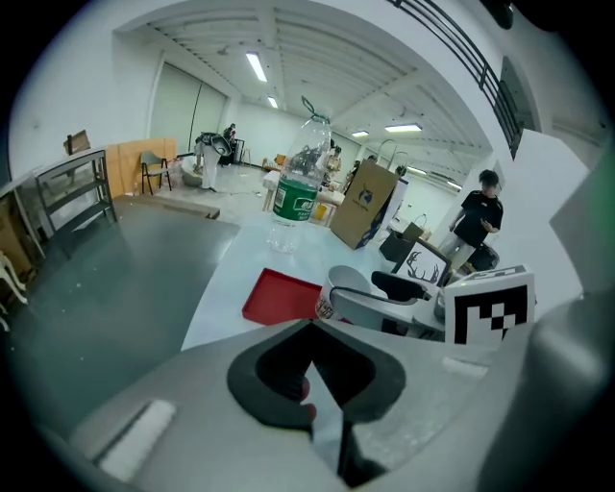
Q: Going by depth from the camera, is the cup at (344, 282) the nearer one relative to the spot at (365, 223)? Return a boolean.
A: true
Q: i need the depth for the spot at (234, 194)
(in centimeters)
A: 272.4 centimeters from the camera.
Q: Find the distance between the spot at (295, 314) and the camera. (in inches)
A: Estimated at 8.8 inches.
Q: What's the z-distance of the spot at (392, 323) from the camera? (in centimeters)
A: 10.8 centimeters.
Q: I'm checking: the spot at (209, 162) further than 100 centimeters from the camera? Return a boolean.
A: true
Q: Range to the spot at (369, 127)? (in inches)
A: That's 127.7 inches.
